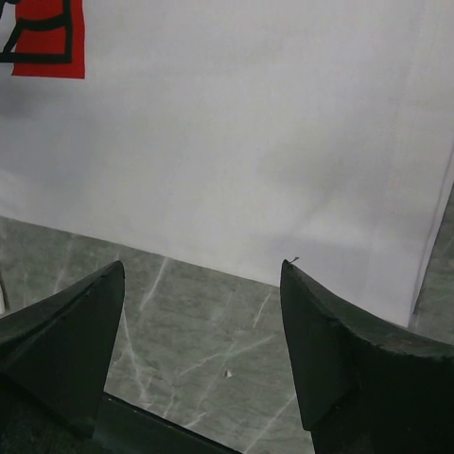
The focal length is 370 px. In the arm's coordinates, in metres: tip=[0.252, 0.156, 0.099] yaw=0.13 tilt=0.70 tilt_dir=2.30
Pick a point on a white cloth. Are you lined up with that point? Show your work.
White cloth: at (238, 136)
Where the gripper would land if it went straight down: (269, 215)
Error right in the picture: about -0.020 m
Error up in the picture: about 0.046 m
Picture right, in the arm's axes = (cos(yaw), sin(yaw)) = (cos(0.13), sin(0.13)) = (0.992, 0.130)
Picture up, in the arm's axes = (-sin(yaw), cos(yaw)) = (-0.130, 0.992)
Move = error right * picture right + error up * picture up = -0.020 * (0.992, 0.130) + 0.046 * (-0.130, 0.992) = (-0.026, 0.043) m
Target = tip + move = (0.252, 0.156) + (-0.026, 0.043) = (0.226, 0.199) m
Length of the move = sqrt((-0.026)^2 + 0.043^2) = 0.050 m
Lined up (within 0.02 m)? 0.050 >= 0.02, so no
